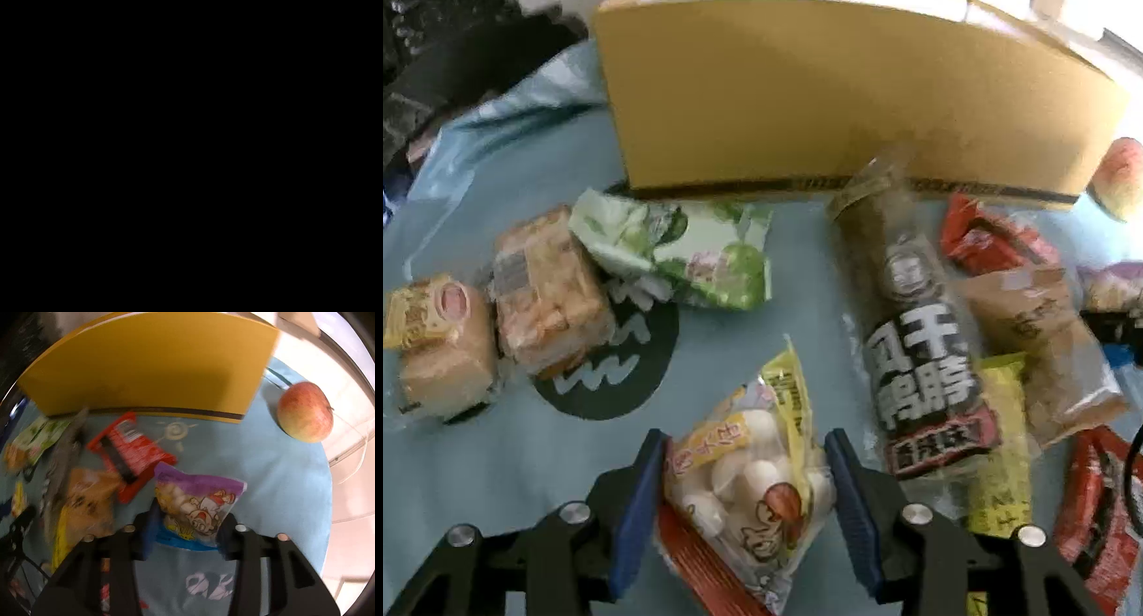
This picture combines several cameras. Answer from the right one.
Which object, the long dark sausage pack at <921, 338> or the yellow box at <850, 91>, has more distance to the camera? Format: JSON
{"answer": "yellow box"}
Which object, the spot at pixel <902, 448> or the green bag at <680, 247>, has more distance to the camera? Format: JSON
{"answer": "green bag at <680, 247>"}
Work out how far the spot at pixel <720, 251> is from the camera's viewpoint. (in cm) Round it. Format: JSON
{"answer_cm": 17}
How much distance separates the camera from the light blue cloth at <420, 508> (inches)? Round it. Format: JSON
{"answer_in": 4}
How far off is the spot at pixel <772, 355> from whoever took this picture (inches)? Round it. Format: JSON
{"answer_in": 6}
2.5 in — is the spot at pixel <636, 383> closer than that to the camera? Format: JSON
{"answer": false}
